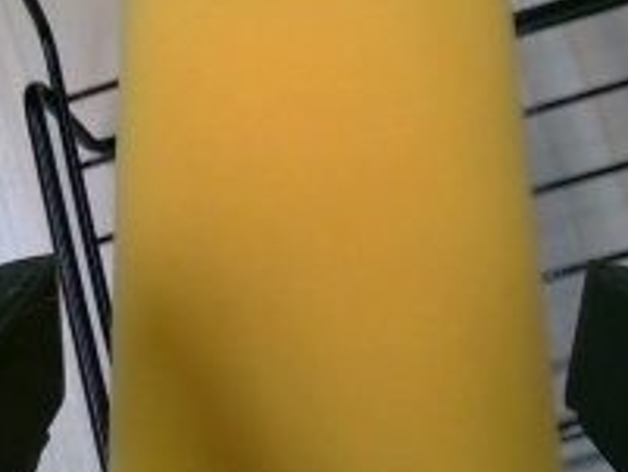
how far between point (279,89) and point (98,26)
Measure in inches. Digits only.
4.1

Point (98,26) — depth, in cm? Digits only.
19.4

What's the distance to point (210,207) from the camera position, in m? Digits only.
0.112

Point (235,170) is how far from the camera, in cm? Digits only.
11.3

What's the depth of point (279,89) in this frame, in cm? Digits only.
11.6

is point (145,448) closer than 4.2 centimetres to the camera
nope

